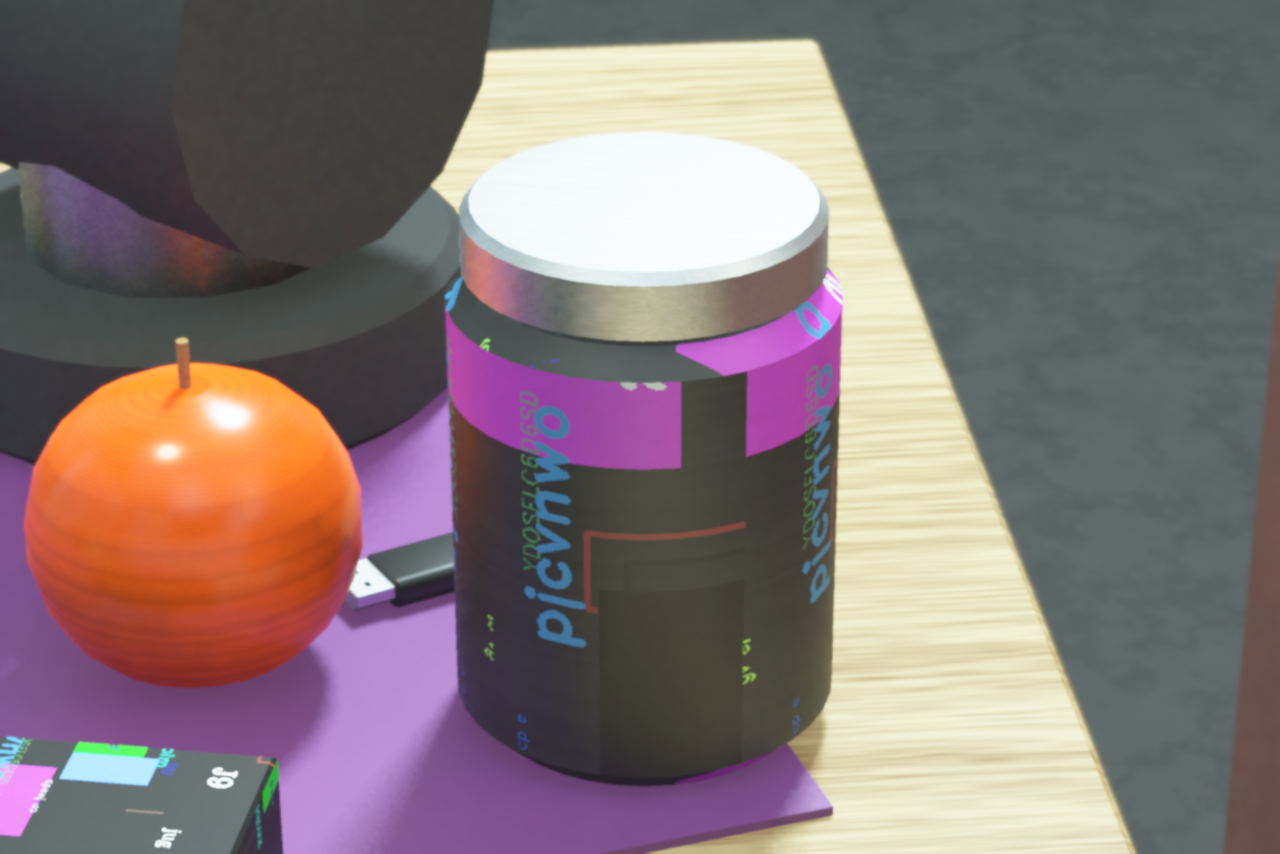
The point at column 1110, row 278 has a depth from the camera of 2.868 meters.
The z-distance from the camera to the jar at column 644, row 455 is 0.615 meters.
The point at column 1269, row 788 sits 1.132 meters from the camera.
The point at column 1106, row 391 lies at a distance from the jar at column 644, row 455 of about 2.093 meters.
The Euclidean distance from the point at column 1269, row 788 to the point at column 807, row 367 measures 0.556 meters.
